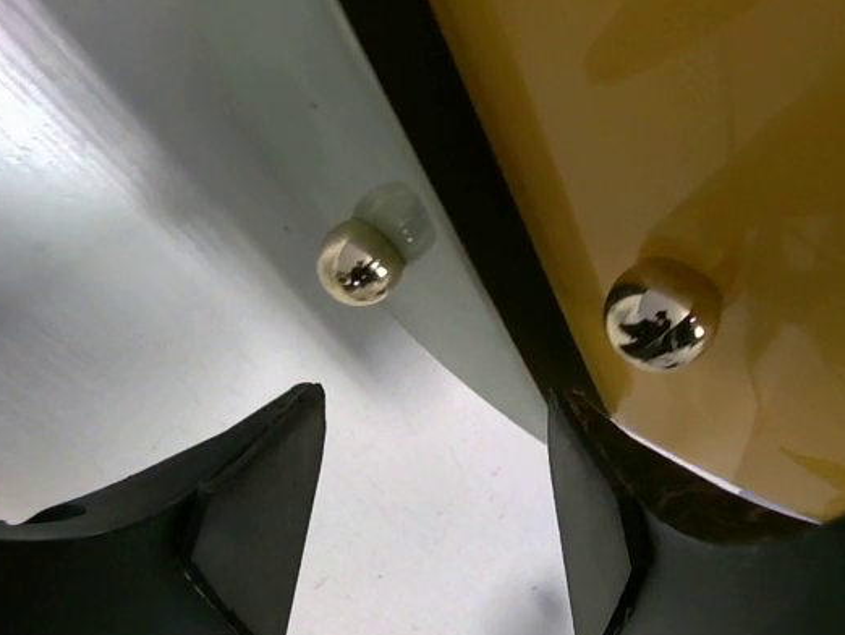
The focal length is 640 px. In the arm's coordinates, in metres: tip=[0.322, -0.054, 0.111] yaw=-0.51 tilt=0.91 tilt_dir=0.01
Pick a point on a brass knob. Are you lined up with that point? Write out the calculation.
Brass knob: pixel (661, 305)
Going straight down, the gripper lands at: (221, 287)
Offset right in the picture ≈ 0.019 m
Offset up in the picture ≈ 0.032 m (measured parallel to the ground, though from here the point appears below the landing spot)
Picture right, in the arm's axes = (cos(yaw), sin(yaw)) = (cos(-0.51), sin(-0.51)) = (0.873, -0.488)
Picture up, in the arm's axes = (-sin(yaw), cos(yaw)) = (0.488, 0.873)
Move = offset right × picture right + offset up × picture up = 0.019 × (0.873, -0.488) + 0.032 × (0.488, 0.873) = (0.032, 0.019) m
Target = tip + move = (0.322, -0.054) + (0.032, 0.019) = (0.354, -0.035) m
Length of the move = √(0.032² + 0.019²) = 0.037 m
Lined up (within 0.02 m)? 0.037 ≥ 0.02, so no
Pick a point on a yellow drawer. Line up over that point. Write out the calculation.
Yellow drawer: pixel (722, 104)
Going straight down, the gripper lands at: (221, 287)
Offset right in the picture ≈ 0.003 m
Offset up in the picture ≈ 0.071 m
Picture right, in the arm's axes = (cos(yaw), sin(yaw)) = (cos(-0.51), sin(-0.51)) = (0.873, -0.488)
Picture up, in the arm's axes = (-sin(yaw), cos(yaw)) = (0.488, 0.873)
Move = offset right × picture right + offset up × picture up = 0.003 × (0.873, -0.488) + 0.071 × (0.488, 0.873) = (0.037, 0.061) m
Target = tip + move = (0.322, -0.054) + (0.037, 0.061) = (0.359, 0.007) m
Length of the move = √(0.037² + 0.061²) = 0.071 m
Lined up before moving (within 0.02 m)? 0.071 ≥ 0.02, so no
